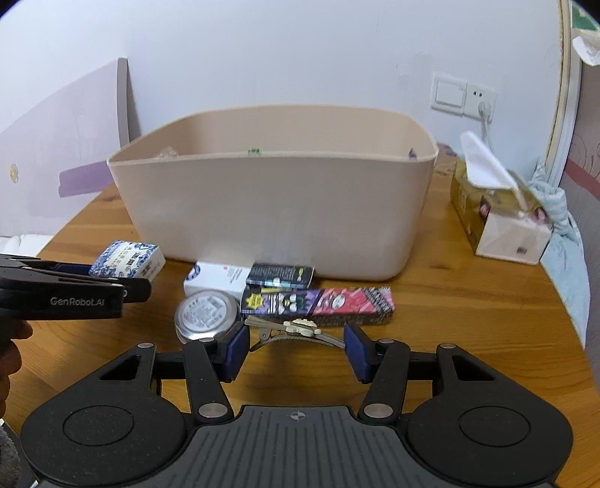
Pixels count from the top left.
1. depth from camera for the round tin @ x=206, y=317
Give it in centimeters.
19.7 cm.
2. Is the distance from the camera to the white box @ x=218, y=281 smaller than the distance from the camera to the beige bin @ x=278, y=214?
Nope.
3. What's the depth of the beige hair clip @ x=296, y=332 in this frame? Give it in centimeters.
14.8 cm, roughly.
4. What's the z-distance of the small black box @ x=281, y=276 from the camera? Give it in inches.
Depth: 8.8 in.
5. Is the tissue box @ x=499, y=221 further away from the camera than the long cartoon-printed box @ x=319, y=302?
Yep.
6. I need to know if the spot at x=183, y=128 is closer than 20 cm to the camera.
Nope.
